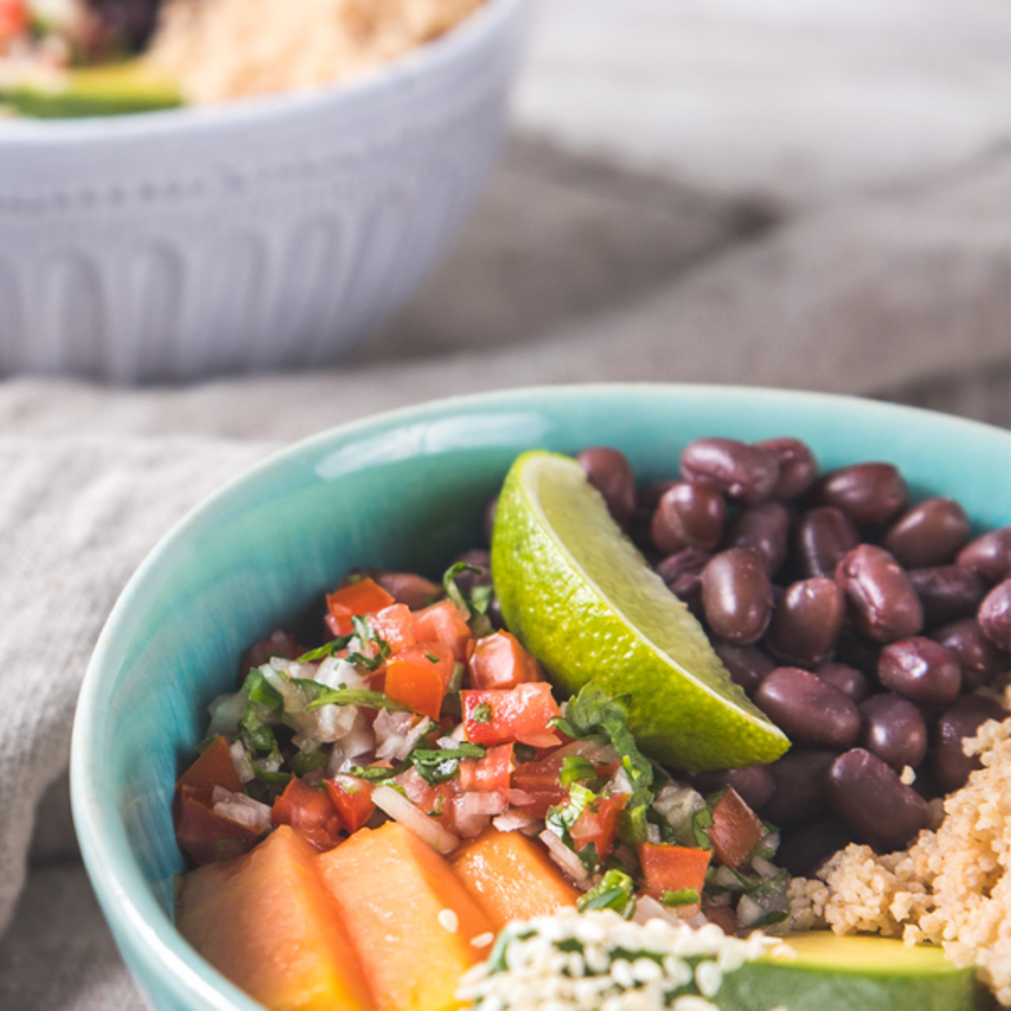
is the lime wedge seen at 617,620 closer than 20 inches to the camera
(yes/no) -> yes
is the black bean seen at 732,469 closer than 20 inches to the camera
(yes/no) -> yes
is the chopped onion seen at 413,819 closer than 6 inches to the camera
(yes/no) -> no
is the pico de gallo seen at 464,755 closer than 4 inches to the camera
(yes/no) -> no
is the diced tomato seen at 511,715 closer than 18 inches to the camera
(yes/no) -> yes
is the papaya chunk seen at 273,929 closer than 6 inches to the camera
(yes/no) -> no
